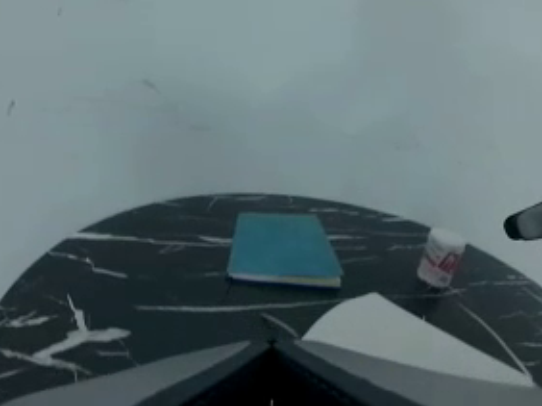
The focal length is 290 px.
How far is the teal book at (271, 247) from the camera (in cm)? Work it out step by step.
Physical size ≈ 15.8 cm
Edge pixels: (230, 245), (334, 252)
Size in the image = √((334 − 230)² + (252 − 245)²) = 104 px
Distance = focal length × physical size ÷ size in the image = 290 × 15.8 ÷ 104 = 44.1 cm
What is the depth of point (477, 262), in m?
0.485
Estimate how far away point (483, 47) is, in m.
0.514
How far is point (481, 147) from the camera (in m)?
0.564
